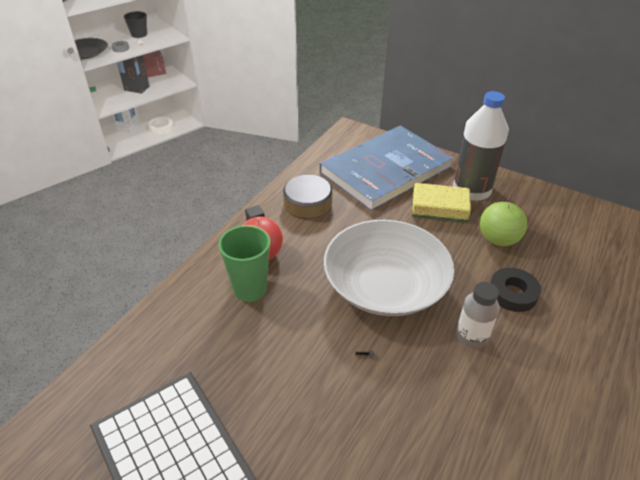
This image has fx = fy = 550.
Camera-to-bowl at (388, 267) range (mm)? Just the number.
855
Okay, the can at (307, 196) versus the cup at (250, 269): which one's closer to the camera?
cup
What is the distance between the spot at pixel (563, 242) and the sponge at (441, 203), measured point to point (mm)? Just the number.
206
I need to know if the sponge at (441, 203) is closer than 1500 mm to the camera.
yes
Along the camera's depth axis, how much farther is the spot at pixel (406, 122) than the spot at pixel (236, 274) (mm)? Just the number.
616
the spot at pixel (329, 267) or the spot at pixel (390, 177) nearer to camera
spot at pixel (329, 267)
